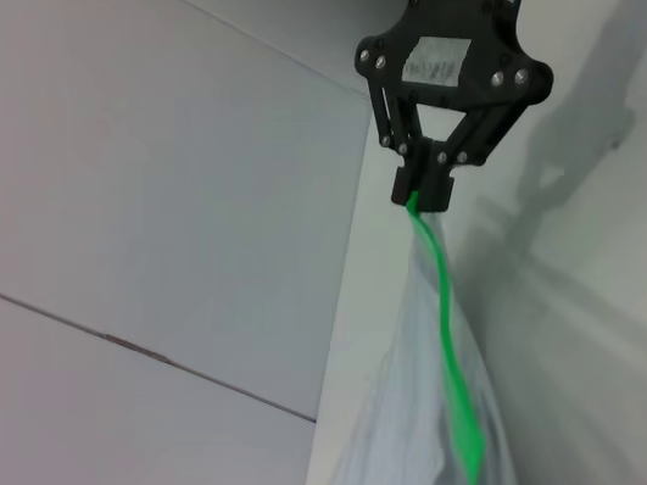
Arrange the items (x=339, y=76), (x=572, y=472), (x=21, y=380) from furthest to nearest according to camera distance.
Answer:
(x=339, y=76), (x=21, y=380), (x=572, y=472)

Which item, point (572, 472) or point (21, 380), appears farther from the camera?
point (21, 380)

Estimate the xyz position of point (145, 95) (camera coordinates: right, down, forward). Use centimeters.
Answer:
(-15.6, -12.9, 65.4)

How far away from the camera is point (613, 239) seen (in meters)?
0.316

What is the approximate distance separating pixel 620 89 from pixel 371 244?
11.68 inches

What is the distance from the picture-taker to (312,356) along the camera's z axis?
23.77 inches

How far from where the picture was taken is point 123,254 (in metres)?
0.565

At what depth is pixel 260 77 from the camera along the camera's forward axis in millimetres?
748

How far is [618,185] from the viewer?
12.92 inches

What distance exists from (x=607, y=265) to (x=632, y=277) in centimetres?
1.9

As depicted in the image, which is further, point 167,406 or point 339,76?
point 339,76

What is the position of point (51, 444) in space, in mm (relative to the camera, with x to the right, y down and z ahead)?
(-171, 127, 472)

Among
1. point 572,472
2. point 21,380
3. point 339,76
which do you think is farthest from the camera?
point 339,76

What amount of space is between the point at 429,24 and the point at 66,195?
0.358m

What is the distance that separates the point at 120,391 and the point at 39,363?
56 millimetres

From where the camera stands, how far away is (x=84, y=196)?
1.875 feet

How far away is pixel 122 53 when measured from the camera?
66.4 centimetres

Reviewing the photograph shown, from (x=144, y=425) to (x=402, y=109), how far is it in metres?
0.303

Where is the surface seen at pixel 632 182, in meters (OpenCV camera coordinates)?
(0.132, -0.026, 0.319)

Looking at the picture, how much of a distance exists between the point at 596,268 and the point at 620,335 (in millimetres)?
39

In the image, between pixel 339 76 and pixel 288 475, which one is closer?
pixel 288 475

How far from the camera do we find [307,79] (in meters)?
0.787

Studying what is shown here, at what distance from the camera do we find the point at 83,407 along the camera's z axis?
493 mm
